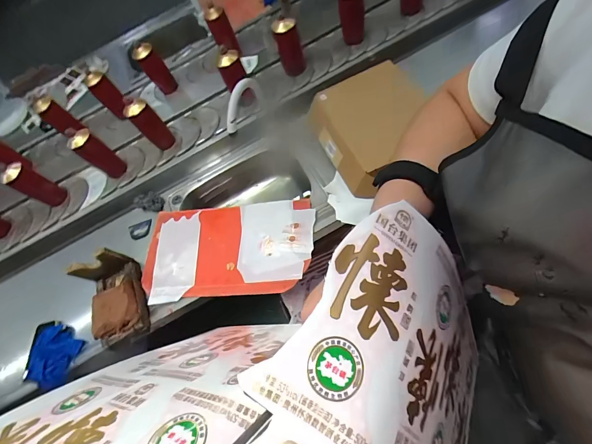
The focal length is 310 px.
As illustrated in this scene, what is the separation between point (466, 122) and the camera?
13.18 inches

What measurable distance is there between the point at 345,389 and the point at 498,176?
174 mm

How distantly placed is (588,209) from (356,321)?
0.458ft

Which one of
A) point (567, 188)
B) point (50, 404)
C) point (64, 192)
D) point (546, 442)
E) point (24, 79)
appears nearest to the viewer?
point (567, 188)

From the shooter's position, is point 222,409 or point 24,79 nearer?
point 222,409

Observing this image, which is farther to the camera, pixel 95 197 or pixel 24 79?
pixel 24 79

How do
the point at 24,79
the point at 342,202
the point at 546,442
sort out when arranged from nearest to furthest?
the point at 546,442, the point at 342,202, the point at 24,79

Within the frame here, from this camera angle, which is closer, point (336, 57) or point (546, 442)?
point (546, 442)

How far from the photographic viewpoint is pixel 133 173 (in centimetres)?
106.4

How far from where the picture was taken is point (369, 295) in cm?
19.9

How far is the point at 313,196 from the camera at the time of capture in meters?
0.90

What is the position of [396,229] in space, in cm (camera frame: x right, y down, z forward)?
(7.2, 0.5, 22.1)

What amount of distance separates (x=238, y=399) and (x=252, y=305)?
0.85 m

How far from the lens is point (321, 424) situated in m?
0.17

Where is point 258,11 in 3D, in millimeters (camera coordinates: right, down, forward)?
(-201, -1140, 1668)

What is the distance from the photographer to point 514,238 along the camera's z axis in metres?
0.20

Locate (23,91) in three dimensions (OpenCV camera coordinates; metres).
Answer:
(-1.201, -0.572, 1.359)

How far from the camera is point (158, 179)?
41.80 inches

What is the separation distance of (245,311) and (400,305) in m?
0.88

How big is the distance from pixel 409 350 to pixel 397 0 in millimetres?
1634

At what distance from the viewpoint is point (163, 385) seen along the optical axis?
0.24 m

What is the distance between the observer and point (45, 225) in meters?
1.08

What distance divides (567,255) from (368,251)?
4.30 inches
